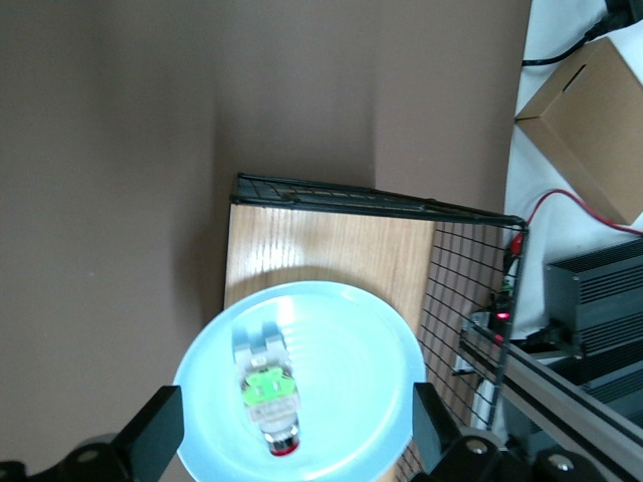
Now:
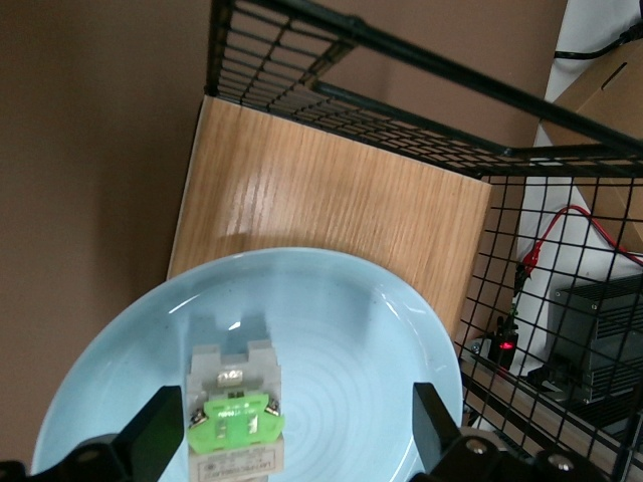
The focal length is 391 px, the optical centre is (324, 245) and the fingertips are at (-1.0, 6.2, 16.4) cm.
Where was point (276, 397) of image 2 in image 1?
[288, 368]
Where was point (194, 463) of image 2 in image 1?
[248, 411]
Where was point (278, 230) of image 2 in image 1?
[288, 267]
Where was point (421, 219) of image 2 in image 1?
[383, 247]
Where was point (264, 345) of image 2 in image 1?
[276, 339]
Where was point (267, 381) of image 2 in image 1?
[281, 360]
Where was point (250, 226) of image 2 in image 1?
[270, 267]
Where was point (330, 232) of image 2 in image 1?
[321, 264]
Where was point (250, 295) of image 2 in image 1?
[266, 313]
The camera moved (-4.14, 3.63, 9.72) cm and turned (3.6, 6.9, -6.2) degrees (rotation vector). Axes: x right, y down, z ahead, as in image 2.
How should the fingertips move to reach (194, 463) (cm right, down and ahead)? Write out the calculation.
In image 1: (248, 411)
Lens distortion: small
With the camera's turn undone = (248, 411) rotated by (-3.6, -6.9, 6.2) degrees = (174, 435)
Parallax in y = 435 - 463 = -28 px
Pixels from centre = 435 - 245 = 190 px
Depth = (focal length * move down - pixels from centre * move ahead) / parallax = (391 * 3.63 - 190 * 9.72) / (-28) = (1419.33 - 1846.8) / (-28) = -427.47 / (-28) = 15.3 cm
Right of the camera = (x - centre x) * depth / focal length = (194 - 324) * 15.3 / 391 = -5.1 cm
Down from the camera = (y - centre y) * depth / focal length = (463 - 245) * 15.3 / 391 = 8.5 cm
Offset = (right, down, depth) - fingertips = (-5.1, 8.5, 15.3) - (-1.0, 6.2, 16.4) = (-4.1, 2.3, -1.1) cm
Would closing now pinch that exact spot? no
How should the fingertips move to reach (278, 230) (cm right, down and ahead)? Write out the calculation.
In image 1: (288, 267)
Lens distortion: small
With the camera's turn undone = (288, 267) rotated by (-3.6, -6.9, 6.2) degrees = (236, 286)
Parallax in y = 286 - 230 = 56 px
Pixels from centre = 286 - 245 = 41 px
Depth = (focal length * move down - pixels from centre * move ahead) / parallax = (391 * 3.63 - 41 * 9.72) / 56 = (1419.33 - 398.52) / 56 = 1020.81 / 56 = 18.2 cm
Right of the camera = (x - centre x) * depth / focal length = (278 - 324) * 18.2 / 391 = -2.1 cm
Down from the camera = (y - centre y) * depth / focal length = (230 - 245) * 18.2 / 391 = -0.7 cm
Offset = (right, down, depth) - fingertips = (-2.1, -0.7, 18.2) - (-1.0, 6.2, 16.4) = (-1.1, -6.9, 1.8) cm
Would closing now pinch that exact spot? no
